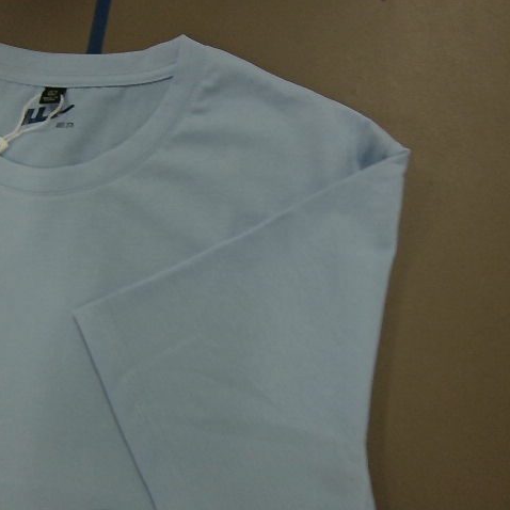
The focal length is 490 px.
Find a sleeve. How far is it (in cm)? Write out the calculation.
Position in the image: (235, 357)
Edge pixels: (76, 322), (380, 322)
Size in pixels = 380 - 76 = 304 px
Real size ≈ 18.4 cm
Depth = focal length × real size / size in pixels = 490 × 18.4 / 304 = 29.7 cm
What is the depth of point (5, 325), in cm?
31.0
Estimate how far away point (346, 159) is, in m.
0.31
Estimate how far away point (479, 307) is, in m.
0.29
